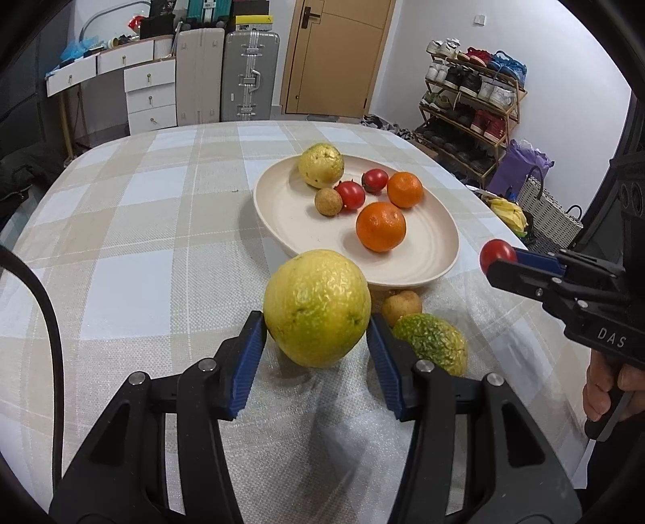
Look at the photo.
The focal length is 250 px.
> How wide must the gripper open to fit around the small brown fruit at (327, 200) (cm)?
About 2.5 cm.
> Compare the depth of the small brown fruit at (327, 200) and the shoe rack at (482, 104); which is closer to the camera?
It's the small brown fruit.
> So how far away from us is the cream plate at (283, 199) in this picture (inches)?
9.4 in or so.
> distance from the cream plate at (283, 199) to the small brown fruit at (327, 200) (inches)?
Somewhere around 1.9 in.
